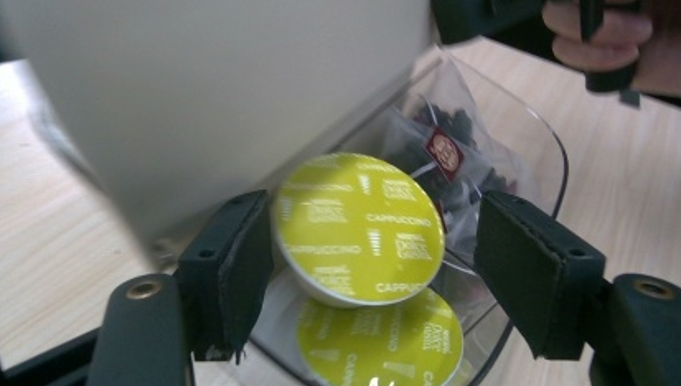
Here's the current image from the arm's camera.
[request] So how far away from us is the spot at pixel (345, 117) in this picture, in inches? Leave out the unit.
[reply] 5.3
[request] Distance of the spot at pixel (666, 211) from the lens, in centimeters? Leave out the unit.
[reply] 28.7
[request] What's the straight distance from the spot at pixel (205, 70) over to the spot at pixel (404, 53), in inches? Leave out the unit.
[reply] 3.8
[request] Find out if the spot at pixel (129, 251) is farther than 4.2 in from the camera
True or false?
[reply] true
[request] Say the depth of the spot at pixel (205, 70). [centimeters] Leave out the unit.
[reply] 7.8
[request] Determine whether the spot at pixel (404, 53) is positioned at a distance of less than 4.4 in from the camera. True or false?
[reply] false
